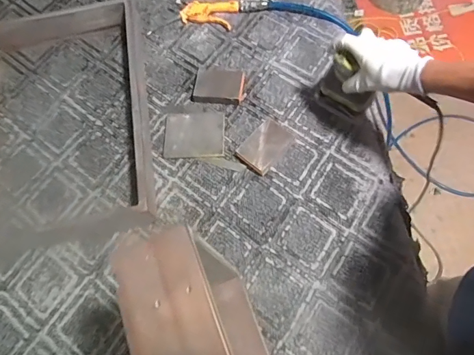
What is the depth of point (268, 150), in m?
0.767
